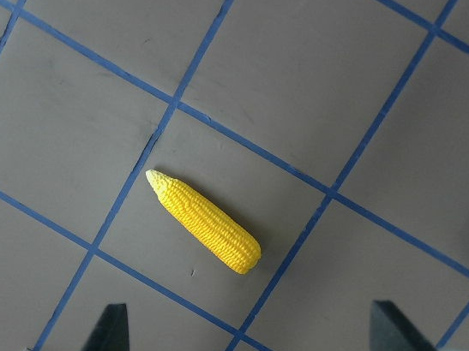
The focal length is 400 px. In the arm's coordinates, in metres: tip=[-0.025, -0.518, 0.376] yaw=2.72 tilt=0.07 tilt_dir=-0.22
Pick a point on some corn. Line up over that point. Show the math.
Corn: pixel (204, 224)
Going straight down, the gripper lands at: (244, 178)
Gap right in the image: about -0.051 m
Gap up in the image: about -0.052 m
Image right, in the arm's axes = (cos(yaw), sin(yaw)) = (cos(2.72), sin(2.72)) = (-0.912, 0.409)
Image up, in the arm's axes = (-sin(yaw), cos(yaw)) = (-0.409, -0.912)
Move = gap right * image right + gap up * image up = -0.051 * (-0.912, 0.409) + (-0.052) * (-0.409, -0.912) = (0.068, 0.027) m
Goal = tip + move = (-0.025, -0.518) + (0.068, 0.027) = (0.043, -0.491) m
Distance to move = sqrt(0.068^2 + 0.027^2) = 0.073 m
Lined up to begin with (within 0.02 m)? 0.073 >= 0.02, so no
